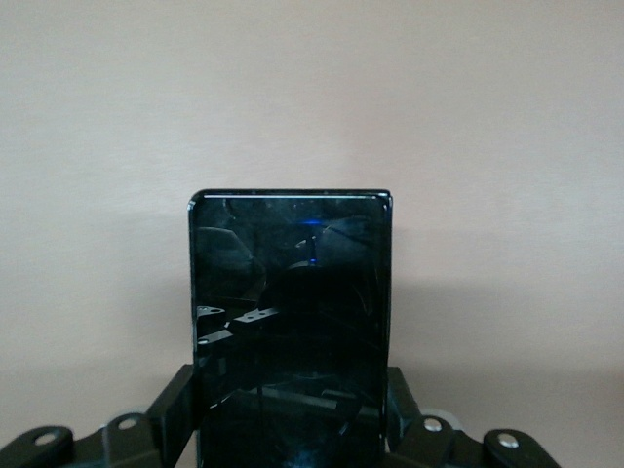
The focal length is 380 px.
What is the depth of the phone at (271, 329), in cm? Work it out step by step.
Actual size ≈ 6.8 cm
Edges: (193, 329), (388, 329)
Apparent size = 388 − 193 = 195 px
Distance from the camera = focal length × actual size ÷ apparent size = 380 × 6.8 ÷ 195 = 13.3 cm
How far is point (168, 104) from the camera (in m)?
0.180
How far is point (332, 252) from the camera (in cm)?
12.7
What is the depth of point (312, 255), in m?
0.127
